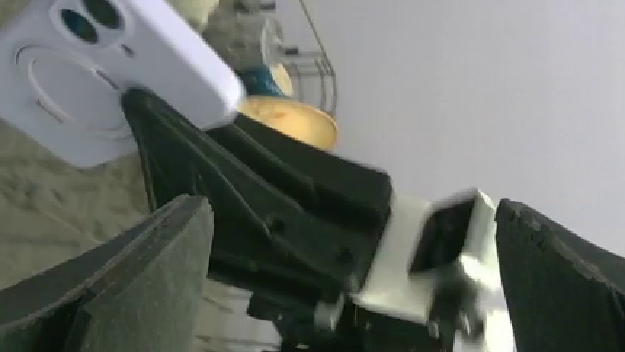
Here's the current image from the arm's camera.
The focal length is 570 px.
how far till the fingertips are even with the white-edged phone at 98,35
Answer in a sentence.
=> The forward distance from the fingertips along the tool axis to the white-edged phone at 98,35 is 3.4 in.
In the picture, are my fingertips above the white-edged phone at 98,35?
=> No.
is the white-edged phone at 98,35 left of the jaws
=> yes
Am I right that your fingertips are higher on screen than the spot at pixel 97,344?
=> Yes.
